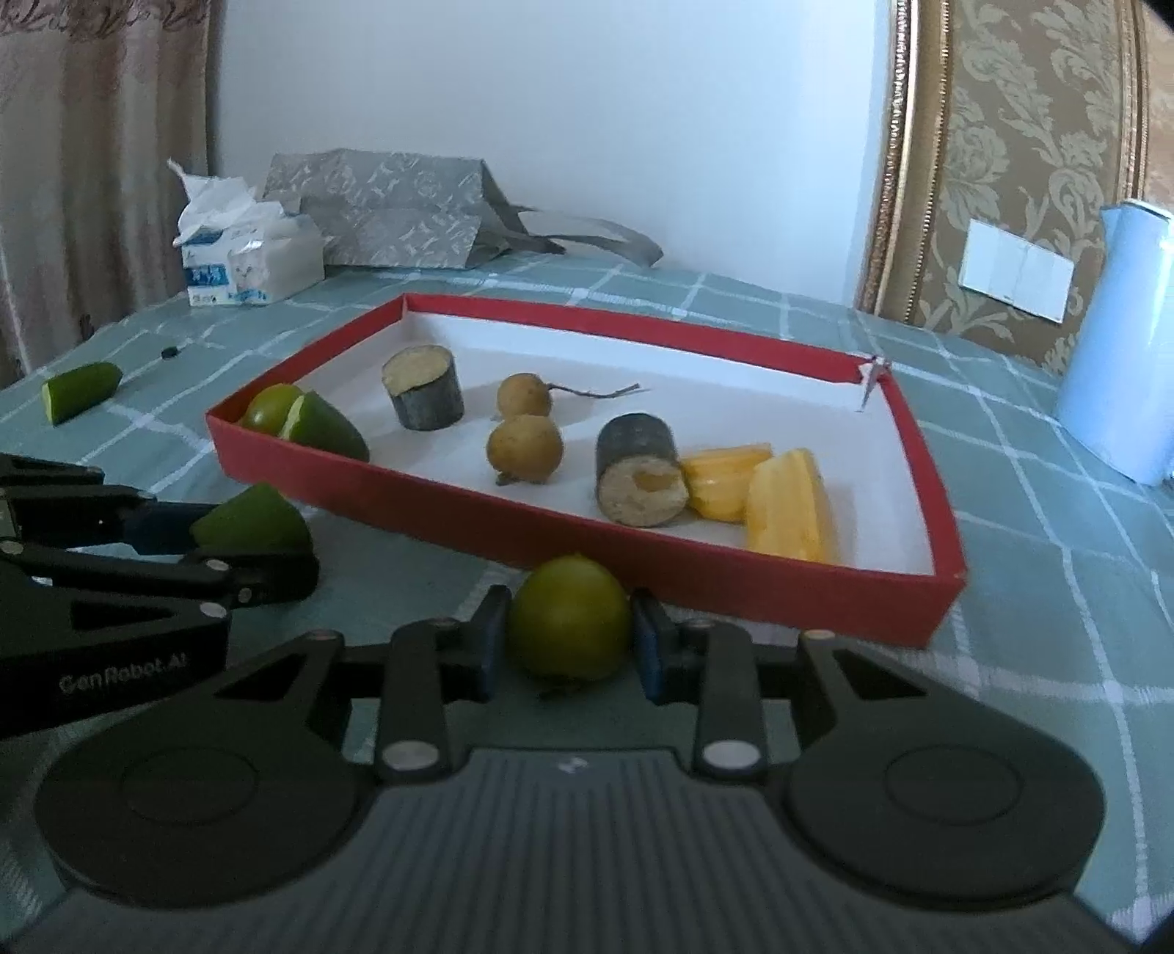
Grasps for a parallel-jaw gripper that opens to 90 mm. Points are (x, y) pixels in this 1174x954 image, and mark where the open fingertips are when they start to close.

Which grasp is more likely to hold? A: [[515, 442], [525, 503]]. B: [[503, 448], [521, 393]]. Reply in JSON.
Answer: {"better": "A", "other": "misses"}

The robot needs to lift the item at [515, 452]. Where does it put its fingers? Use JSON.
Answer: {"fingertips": [[488, 509], [569, 440]]}

